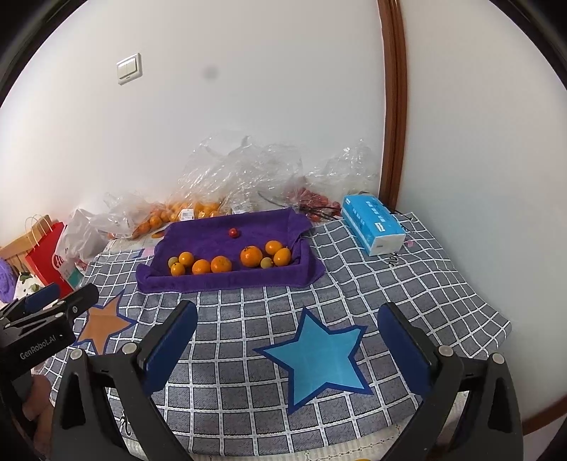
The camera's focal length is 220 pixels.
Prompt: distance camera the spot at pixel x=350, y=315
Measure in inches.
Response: 12.8 inches

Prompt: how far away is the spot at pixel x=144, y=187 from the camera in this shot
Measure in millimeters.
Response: 601 millimeters

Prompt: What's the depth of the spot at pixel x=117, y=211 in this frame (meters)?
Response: 0.443 meters

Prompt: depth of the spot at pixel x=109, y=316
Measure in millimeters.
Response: 325 millimeters

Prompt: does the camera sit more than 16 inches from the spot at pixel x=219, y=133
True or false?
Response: true

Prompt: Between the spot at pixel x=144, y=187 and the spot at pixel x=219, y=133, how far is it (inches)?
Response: 12.4 inches

